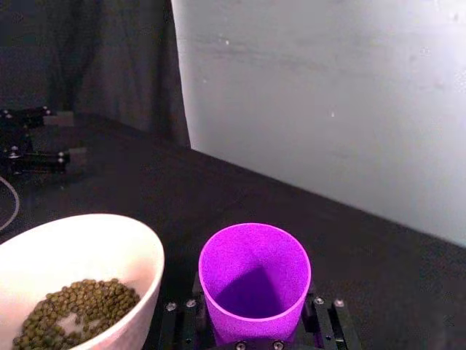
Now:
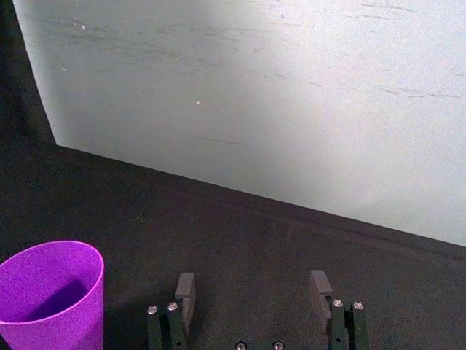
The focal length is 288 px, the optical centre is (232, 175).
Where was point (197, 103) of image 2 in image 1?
[332, 115]
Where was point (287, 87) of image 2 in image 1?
[451, 99]
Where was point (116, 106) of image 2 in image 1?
[248, 115]
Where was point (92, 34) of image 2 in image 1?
[234, 48]
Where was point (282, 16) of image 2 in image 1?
[455, 16]
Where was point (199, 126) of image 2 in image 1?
[330, 139]
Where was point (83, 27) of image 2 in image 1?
[227, 42]
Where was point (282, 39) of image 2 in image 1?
[452, 42]
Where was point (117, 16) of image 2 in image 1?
[260, 30]
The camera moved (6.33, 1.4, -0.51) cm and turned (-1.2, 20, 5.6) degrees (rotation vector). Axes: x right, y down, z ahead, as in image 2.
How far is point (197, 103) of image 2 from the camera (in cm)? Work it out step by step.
Match in image 1: (332, 115)
Lens distortion: small
Corrected for the turn = (332, 115) rotated by (1.2, -20, -5.6) degrees = (222, 108)
Shift in x = 222 − 197 = 25 px
Pixels from centre = 222 − 232 = -10 px
Depth = (focal length × move right − pixels from centre × move ahead) / shift = (288 × 6.33 − (-10) × (-0.51)) / 25 = (1823.04 − 5.1) / 25 = 1817.94 / 25 = 72.7 cm
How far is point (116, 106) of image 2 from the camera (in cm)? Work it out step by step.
Match in image 1: (248, 115)
Lens distortion: small
Corrected for the turn = (248, 115) rotated by (1.2, -20, -5.6) degrees = (138, 109)
Shift in x = 138 − 116 = 22 px
Pixels from centre = 138 − 232 = -94 px
Depth = (focal length × move right − pixels from centre × move ahead) / shift = (288 × 6.33 − (-94) × (-0.51)) / 22 = (1823.04 − 47.94) / 22 = 1775.1 / 22 = 80.7 cm
